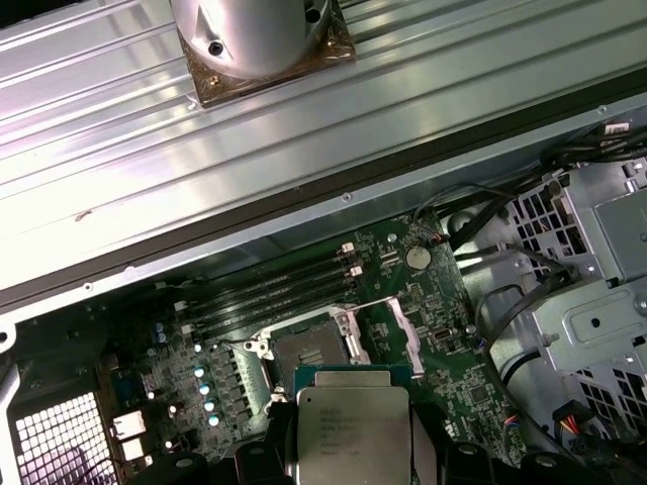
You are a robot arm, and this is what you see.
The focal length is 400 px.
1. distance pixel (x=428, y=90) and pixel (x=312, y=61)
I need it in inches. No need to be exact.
5 in.
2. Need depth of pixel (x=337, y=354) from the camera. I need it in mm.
333 mm.
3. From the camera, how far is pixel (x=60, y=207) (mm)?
384 mm.
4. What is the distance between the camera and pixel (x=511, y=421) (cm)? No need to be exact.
32 cm.
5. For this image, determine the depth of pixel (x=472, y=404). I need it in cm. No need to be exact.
33 cm.
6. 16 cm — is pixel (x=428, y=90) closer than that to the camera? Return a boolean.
False
